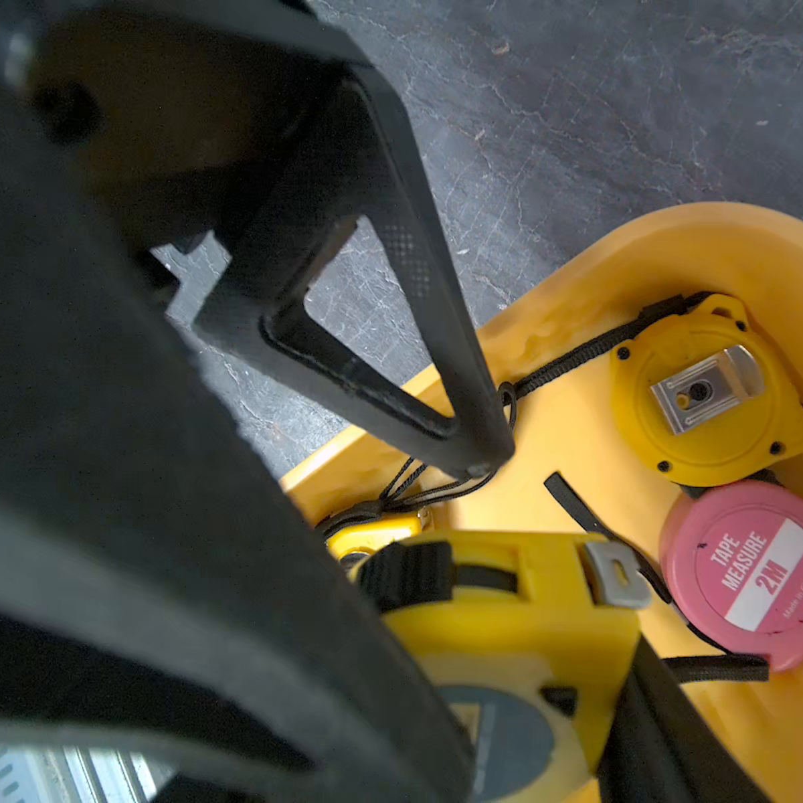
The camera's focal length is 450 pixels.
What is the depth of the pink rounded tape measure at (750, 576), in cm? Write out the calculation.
True span ≈ 5.7 cm
Edge pixels: (715, 641), (794, 495)
Apparent span = √((794 − 715)² + (641 − 495)²) = 166 px
Distance = focal length × true span / apparent span = 450 × 5.7 / 166 = 15.5 cm
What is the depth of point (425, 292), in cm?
9.0
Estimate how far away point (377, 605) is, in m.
0.075
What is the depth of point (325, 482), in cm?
17.7
